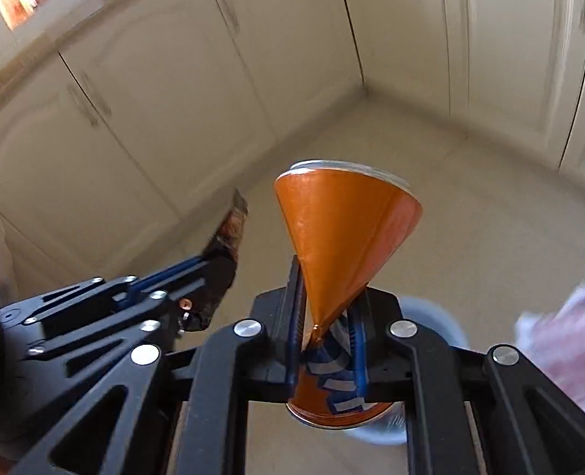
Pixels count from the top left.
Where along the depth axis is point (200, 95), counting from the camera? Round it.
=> 35 inches
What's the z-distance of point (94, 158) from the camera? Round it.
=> 31 inches
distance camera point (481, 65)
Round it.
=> 28 inches
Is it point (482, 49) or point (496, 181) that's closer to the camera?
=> point (482, 49)
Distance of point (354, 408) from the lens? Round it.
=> 4 inches
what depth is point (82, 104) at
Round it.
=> 27 inches
